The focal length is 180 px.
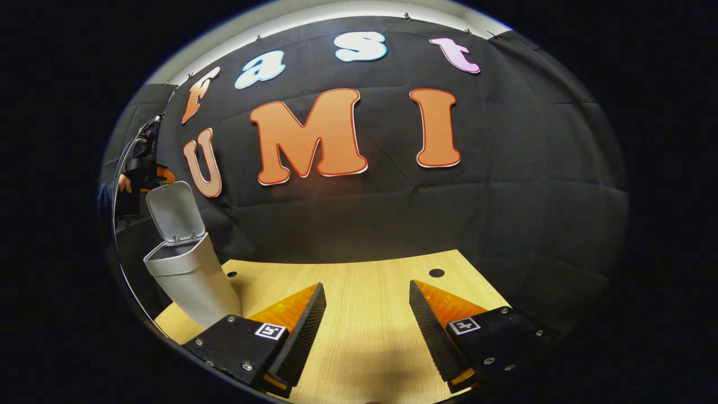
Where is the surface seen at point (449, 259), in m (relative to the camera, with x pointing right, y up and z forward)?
(0.334, -0.221, 0.589)

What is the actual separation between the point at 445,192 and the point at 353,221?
1.080 feet

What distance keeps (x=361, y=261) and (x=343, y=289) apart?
0.567 ft

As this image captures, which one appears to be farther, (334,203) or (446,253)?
(446,253)

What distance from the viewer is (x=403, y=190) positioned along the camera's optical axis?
21.81 inches

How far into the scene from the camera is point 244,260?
2.199ft

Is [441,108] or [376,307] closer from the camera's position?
[376,307]

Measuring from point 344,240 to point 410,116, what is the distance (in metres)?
0.515

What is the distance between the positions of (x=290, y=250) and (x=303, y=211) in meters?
0.199

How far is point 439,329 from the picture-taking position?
0.230 ft

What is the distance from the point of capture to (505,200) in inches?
21.74

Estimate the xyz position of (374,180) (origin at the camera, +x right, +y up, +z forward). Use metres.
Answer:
(0.045, 0.091, 0.542)

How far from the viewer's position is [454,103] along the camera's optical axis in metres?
0.452

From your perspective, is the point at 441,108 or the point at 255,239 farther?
the point at 255,239

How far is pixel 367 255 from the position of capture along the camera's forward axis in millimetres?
646

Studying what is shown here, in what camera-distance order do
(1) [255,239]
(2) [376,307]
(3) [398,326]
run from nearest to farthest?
(3) [398,326], (2) [376,307], (1) [255,239]

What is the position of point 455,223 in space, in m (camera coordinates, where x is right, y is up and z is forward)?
(0.353, -0.069, 0.597)

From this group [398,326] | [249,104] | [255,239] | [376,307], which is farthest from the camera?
[255,239]

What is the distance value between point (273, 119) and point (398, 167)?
43.4 cm

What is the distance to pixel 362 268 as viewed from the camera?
615 mm

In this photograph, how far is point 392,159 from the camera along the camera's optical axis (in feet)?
1.702

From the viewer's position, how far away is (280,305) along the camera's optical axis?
0.104 meters

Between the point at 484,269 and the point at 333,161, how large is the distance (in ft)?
2.781
